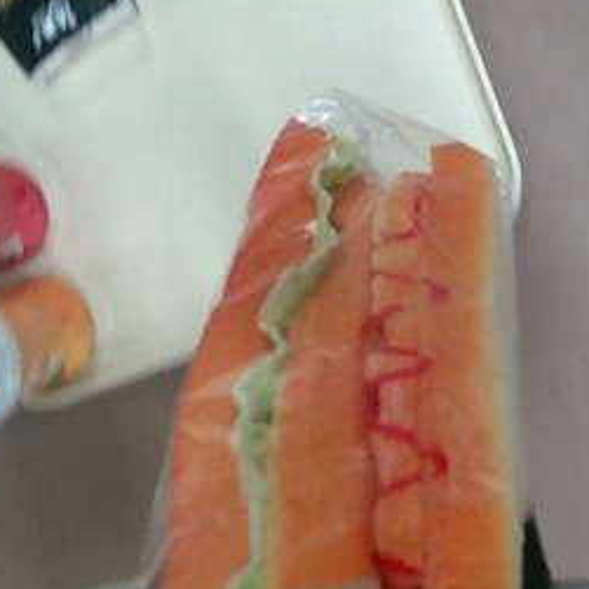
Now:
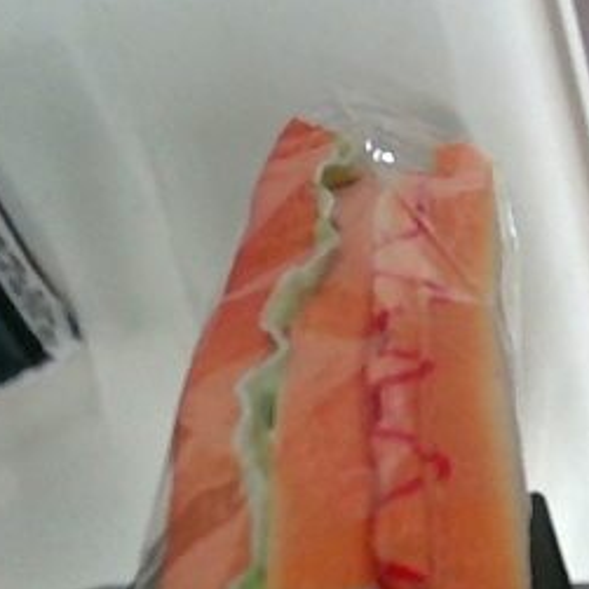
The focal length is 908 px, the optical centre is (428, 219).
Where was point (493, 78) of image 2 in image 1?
out of view
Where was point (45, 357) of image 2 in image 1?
[118, 3]
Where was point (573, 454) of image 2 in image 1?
[419, 44]
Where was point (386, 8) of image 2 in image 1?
out of view
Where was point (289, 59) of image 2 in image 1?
out of view
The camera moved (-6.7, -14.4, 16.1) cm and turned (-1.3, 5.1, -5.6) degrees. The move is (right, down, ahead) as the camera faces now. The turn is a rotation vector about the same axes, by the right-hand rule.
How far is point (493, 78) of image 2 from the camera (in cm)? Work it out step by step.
In image 1: out of view, so can't triangulate
Estimated depth: about 21.6 cm
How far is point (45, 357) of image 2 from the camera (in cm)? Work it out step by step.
In image 1: (118, 3)
Lens distortion: small
With the camera's turn undone = (118, 3) rotated by (1.3, -5.1, 5.6) degrees = (47, -61)
Parallax in y = -61 - 357 = -418 px
Pixels from centre = -61 - 219 = -280 px
Depth = (focal length * move down - pixels from centre * move ahead) / parallax = (908 * (-14.4) - (-280) * 16.1) / (-418) = (-13075.2 - (-4508)) / (-418) = -8567.2 / (-418) = 20.5 cm
